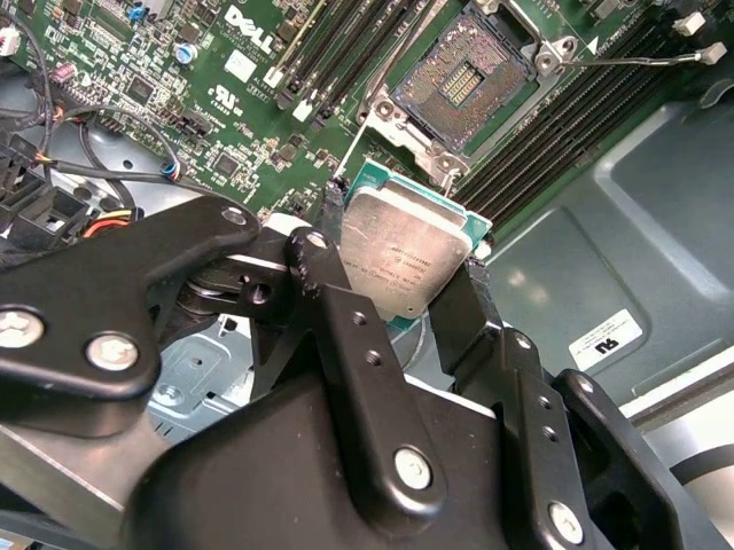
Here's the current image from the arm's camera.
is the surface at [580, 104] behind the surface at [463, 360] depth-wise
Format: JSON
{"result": true}

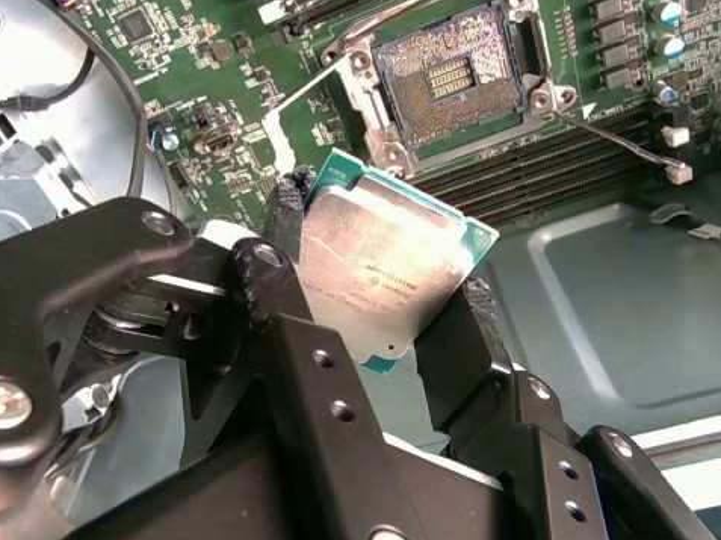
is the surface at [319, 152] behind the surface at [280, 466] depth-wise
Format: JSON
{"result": true}

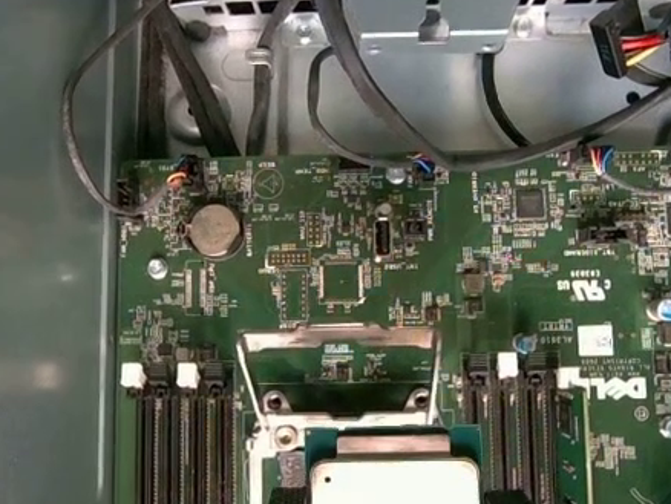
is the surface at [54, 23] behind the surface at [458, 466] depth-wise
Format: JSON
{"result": true}

